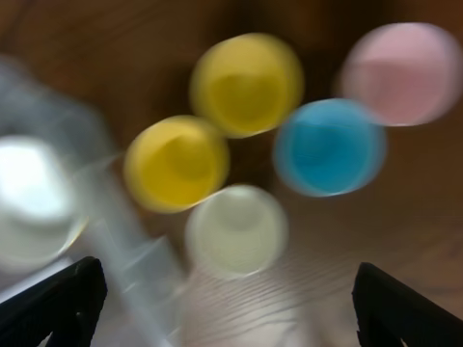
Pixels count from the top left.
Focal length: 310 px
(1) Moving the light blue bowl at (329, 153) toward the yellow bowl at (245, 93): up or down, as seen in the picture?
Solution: up
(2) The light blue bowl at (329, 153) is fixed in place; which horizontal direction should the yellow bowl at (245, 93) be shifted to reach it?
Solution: right
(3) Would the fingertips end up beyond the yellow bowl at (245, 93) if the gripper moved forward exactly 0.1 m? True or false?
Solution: false
